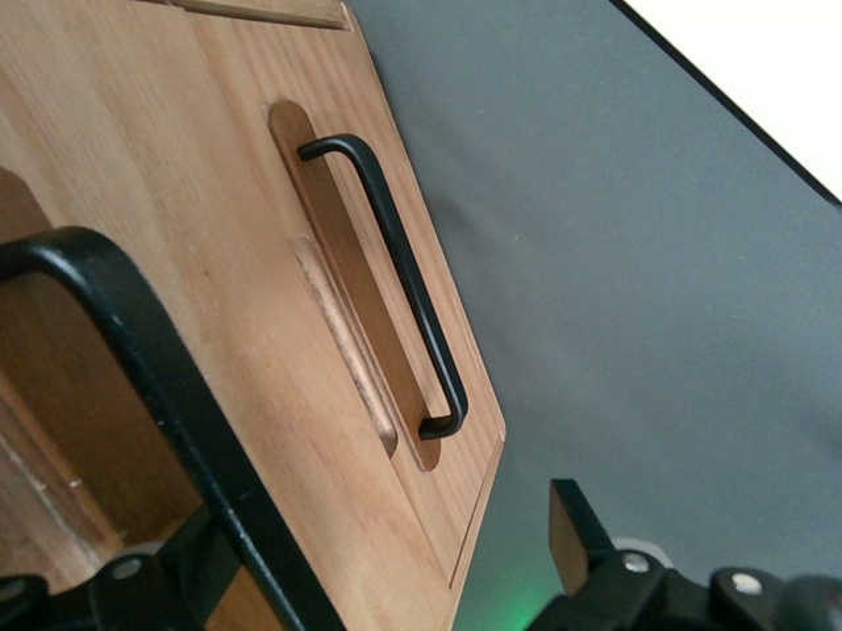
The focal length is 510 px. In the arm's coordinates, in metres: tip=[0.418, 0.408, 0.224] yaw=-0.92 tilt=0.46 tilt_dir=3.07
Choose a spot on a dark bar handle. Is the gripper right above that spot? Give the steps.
Dark bar handle: pixel (95, 270)
Going straight down, the gripper lands at: (518, 244)
Error right in the image: about -0.051 m
Error up in the image: about 0.079 m (measured parallel to the ground, though from here the point appears below the landing spot)
Image right, in the arm's axes = (cos(yaw), sin(yaw)) = (cos(-0.92), sin(-0.92)) = (0.606, -0.796)
Image up, in the arm's axes = (-sin(yaw), cos(yaw)) = (0.796, 0.606)
Move = error right * image right + error up * image up = -0.051 * (0.606, -0.796) + 0.079 * (0.796, 0.606) = (0.032, 0.088) m
Target = tip + move = (0.418, 0.408) + (0.032, 0.088) = (0.450, 0.496) m
Length of the move = sqrt(0.032^2 + 0.088^2) = 0.094 m
Lined up (within 0.02 m)? 0.094 >= 0.02, so no
